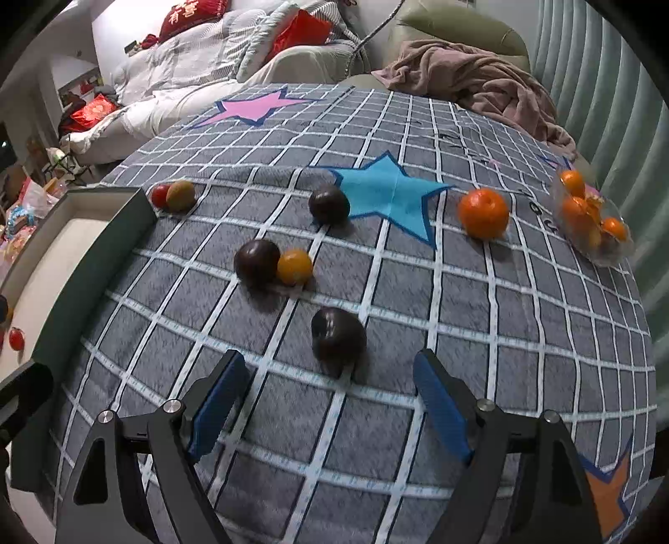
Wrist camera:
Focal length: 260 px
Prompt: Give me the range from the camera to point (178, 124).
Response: 13.2 inches.

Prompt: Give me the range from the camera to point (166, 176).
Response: 9.1 inches.

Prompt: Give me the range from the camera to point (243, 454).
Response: 3.7 inches.

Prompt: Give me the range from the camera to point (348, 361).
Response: 4.4 inches.

